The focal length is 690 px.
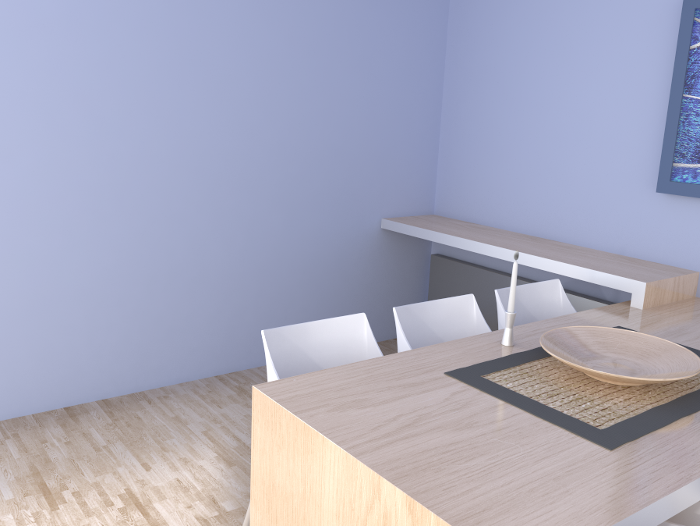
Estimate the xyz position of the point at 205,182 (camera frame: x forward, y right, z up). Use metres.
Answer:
(3.66, -0.77, 0.43)

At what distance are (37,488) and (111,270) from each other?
1.12m

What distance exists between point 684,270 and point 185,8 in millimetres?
2740

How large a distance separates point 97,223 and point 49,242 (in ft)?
0.77

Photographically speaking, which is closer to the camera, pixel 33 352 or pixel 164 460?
pixel 164 460

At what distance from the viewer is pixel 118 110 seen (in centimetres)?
331

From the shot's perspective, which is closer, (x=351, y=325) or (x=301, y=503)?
(x=301, y=503)

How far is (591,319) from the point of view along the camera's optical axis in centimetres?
287

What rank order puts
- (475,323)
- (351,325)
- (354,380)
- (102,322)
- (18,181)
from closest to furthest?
(354,380), (351,325), (475,323), (18,181), (102,322)

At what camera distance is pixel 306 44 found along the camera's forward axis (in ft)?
12.6

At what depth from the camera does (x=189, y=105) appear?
3519 millimetres

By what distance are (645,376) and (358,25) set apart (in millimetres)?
2681

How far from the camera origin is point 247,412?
3.50 metres

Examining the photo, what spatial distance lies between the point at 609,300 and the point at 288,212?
6.03 feet

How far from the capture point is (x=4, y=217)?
10.2ft

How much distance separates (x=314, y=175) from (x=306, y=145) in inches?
7.2

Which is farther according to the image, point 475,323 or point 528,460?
point 475,323

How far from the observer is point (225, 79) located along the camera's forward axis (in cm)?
361

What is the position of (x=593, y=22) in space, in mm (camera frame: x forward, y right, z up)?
(3617, 1273, 1257)

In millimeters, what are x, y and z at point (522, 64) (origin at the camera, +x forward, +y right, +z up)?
(4005, 999, 1149)

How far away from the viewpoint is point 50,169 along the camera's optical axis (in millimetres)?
3181

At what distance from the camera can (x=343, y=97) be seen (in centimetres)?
408

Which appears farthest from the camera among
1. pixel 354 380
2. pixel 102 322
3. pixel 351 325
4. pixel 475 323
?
pixel 102 322
